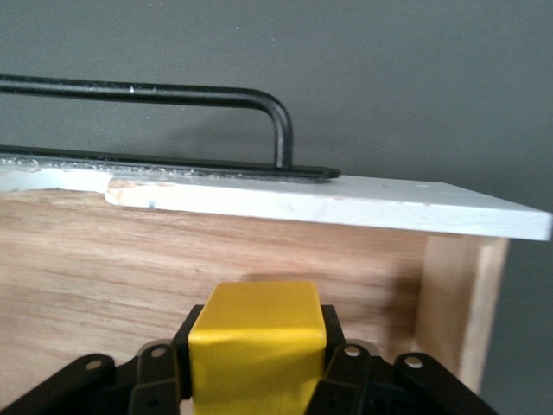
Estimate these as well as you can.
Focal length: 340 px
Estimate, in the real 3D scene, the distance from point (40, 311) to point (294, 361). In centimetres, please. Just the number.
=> 15.8
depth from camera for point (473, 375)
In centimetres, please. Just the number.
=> 12.9
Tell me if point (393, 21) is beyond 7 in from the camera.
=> Yes.
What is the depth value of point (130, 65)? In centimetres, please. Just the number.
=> 27.0
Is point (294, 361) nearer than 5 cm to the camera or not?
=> No.
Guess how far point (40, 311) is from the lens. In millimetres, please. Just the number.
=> 188
